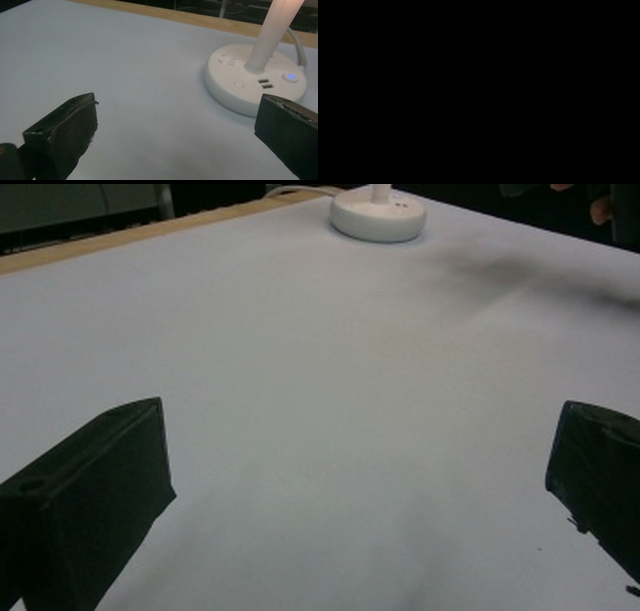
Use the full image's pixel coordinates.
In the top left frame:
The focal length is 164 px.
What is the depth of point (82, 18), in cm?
39.3
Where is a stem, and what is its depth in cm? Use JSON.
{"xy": [270, 34], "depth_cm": 16.3}
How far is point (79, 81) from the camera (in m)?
0.247
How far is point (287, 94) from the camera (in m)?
0.177
